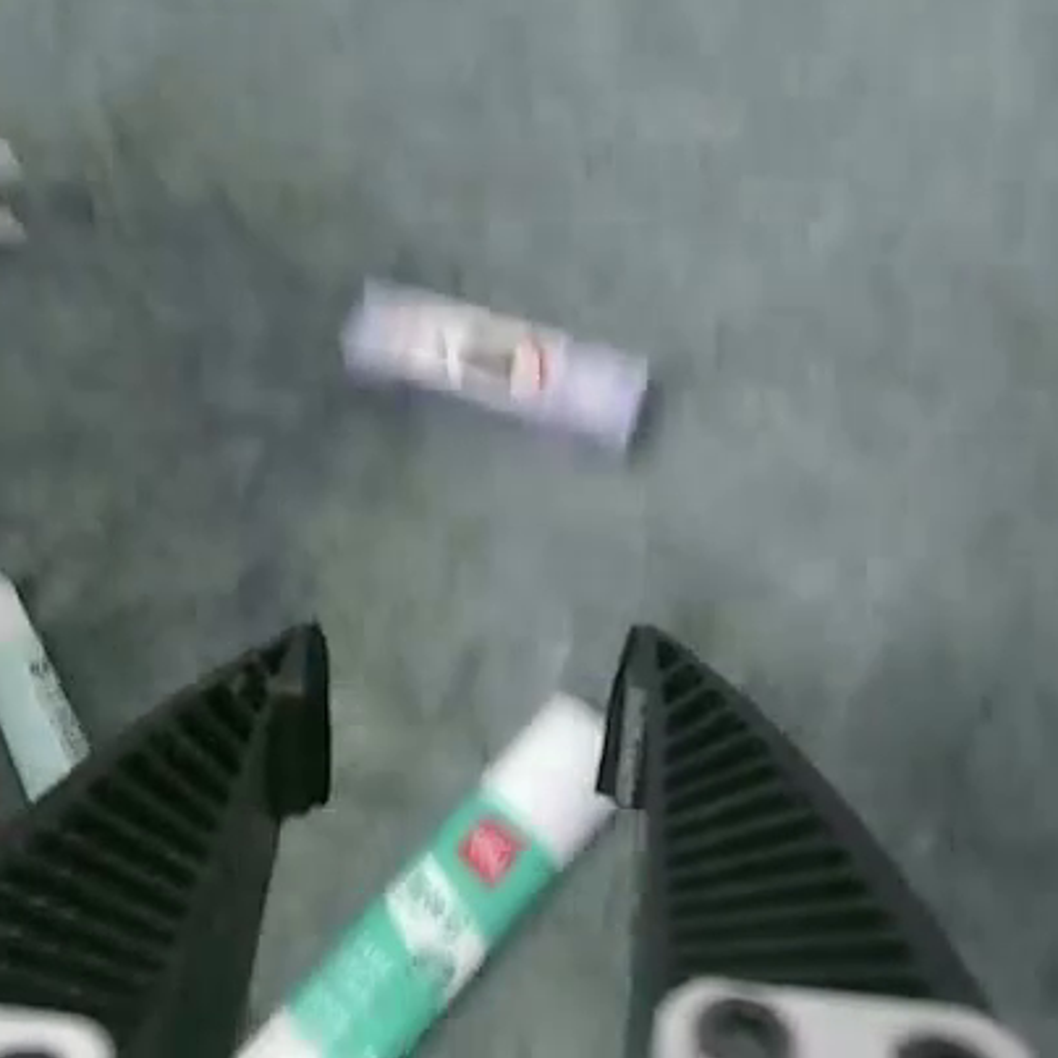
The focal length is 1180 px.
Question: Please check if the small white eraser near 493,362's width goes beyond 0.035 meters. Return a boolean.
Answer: False

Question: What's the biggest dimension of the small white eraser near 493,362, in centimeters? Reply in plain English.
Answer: The longest visible dimension of the small white eraser near 493,362 is 7 centimeters.

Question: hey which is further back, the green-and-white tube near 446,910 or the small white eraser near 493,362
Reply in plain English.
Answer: Of the green-and-white tube near 446,910 and the small white eraser near 493,362, the one farther from the camera is the small white eraser.

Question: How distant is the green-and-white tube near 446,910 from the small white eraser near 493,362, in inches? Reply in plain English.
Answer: The green-and-white tube near 446,910 lies at a distance from the small white eraser near 493,362 of about 4 inches.

